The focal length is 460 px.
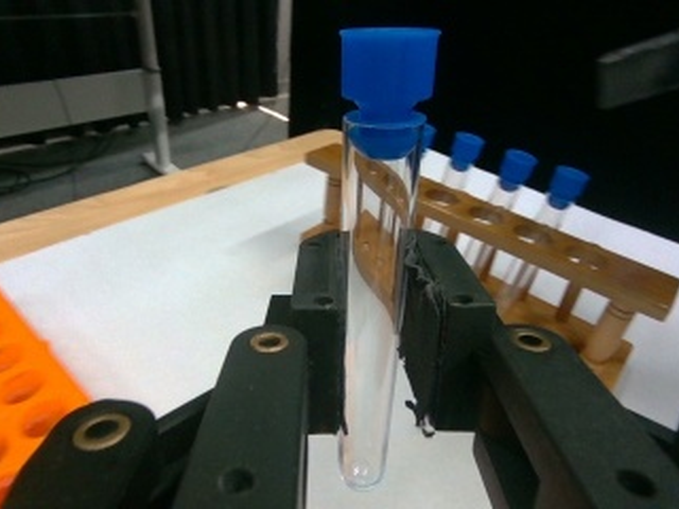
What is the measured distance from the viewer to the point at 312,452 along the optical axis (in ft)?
0.77

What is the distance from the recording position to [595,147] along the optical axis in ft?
2.98

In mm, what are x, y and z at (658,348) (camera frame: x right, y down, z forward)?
(224, 66, 326)

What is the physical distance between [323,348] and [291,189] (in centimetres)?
40.4

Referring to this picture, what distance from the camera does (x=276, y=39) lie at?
2.48 meters

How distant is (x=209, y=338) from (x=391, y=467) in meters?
0.14

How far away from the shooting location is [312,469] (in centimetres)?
22.8

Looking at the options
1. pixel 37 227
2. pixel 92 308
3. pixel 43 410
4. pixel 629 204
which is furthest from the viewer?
pixel 629 204

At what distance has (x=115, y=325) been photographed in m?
0.29

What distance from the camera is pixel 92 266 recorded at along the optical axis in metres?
0.34

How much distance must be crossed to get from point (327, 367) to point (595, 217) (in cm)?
48.3

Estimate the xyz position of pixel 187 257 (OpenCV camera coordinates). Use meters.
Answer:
(-0.120, 0.003, 0.362)

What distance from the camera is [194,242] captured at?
1.243 ft

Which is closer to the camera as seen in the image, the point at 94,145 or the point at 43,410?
the point at 43,410

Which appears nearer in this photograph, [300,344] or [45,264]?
[300,344]

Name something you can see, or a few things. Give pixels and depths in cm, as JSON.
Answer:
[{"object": "tube", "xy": [372, 350], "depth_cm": 8.5}]

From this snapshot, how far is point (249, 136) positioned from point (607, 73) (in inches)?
82.44

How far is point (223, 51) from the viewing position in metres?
2.28
